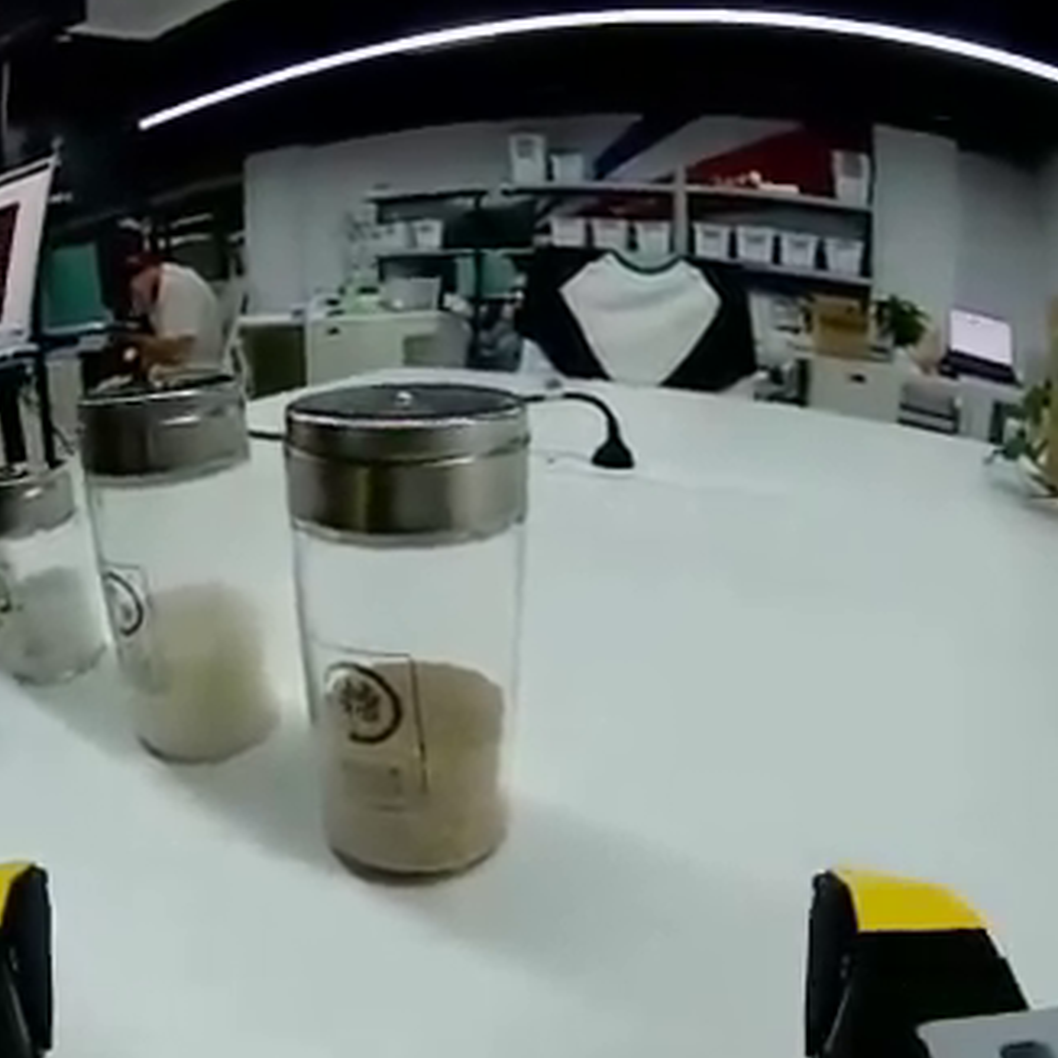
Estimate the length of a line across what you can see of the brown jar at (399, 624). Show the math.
Physical span ≈ 4.9 cm
Edges: (299, 624), (519, 624)
Apparent span = 519 − 299 = 220 px
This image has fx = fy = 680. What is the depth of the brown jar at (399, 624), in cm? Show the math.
Distance = focal length × physical span / apparent span = 680 × 4.9 / 220 = 15.1 cm
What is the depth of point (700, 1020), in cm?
12.3
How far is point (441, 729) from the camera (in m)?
0.15
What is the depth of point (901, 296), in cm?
358.3
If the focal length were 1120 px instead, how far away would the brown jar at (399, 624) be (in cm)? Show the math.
Distance = focal length × physical span / apparent span = 1120 × 4.9 / 220 = 24.9 cm
